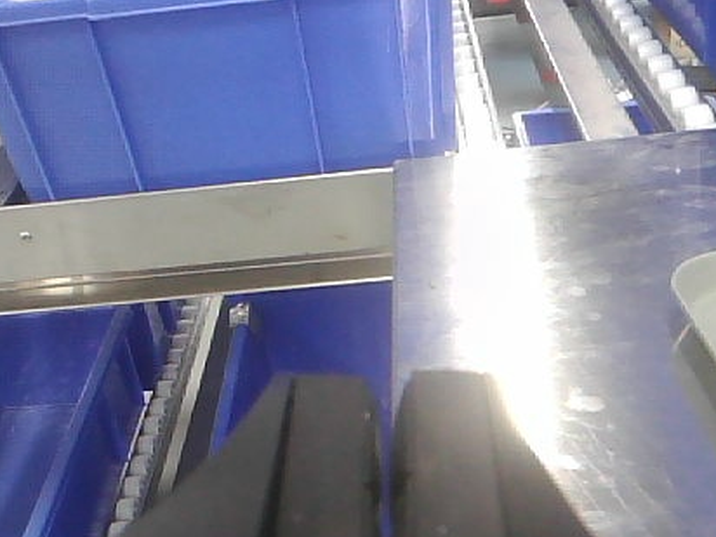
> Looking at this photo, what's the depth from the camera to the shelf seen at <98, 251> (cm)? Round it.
Its depth is about 66 cm.
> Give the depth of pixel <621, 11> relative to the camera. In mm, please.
879 mm from the camera.
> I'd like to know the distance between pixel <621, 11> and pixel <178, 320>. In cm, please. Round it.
Roughly 75 cm in a straight line.
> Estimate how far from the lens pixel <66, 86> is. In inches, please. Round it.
I'd estimate 23 in.
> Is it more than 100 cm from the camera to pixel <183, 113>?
no
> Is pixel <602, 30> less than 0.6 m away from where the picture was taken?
no
